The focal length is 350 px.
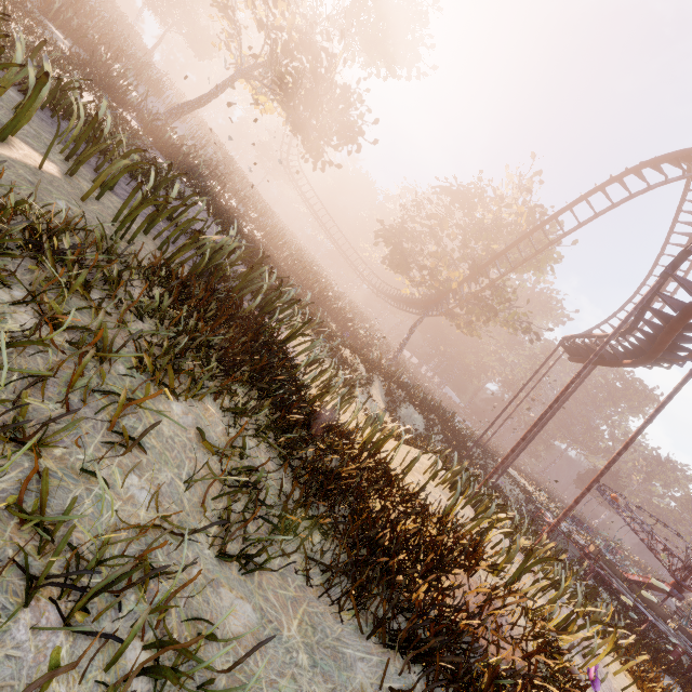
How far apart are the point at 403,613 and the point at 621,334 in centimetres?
1646

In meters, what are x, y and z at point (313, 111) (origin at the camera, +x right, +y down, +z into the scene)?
(-1.67, -11.86, 17.53)

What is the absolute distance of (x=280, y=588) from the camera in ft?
9.59

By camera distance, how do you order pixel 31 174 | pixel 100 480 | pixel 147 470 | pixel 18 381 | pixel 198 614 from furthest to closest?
pixel 31 174 > pixel 147 470 > pixel 198 614 > pixel 18 381 > pixel 100 480

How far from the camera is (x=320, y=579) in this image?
11.4ft

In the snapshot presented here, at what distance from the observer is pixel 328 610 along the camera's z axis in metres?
3.09

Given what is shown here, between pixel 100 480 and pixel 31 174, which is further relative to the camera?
pixel 31 174

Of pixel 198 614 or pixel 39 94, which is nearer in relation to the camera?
pixel 198 614

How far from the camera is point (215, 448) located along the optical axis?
3295mm

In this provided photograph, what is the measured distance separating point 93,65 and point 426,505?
20964mm

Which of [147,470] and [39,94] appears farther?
[39,94]

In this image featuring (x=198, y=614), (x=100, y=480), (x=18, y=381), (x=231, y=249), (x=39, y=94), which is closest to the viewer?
(x=100, y=480)

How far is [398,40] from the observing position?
18.6 metres

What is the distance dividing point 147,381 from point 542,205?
30.6 metres

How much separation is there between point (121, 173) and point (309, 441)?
493 cm

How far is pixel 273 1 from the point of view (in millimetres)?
15523

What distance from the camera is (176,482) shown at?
2.56 m

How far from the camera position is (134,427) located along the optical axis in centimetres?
246

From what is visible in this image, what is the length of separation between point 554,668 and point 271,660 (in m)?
4.41

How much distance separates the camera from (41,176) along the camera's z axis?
14.2 feet

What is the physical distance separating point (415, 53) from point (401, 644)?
25555 mm

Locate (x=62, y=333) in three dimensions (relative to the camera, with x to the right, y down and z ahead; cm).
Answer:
(-200, -9, 243)

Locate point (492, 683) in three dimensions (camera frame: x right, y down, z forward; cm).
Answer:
(125, 287, 294)
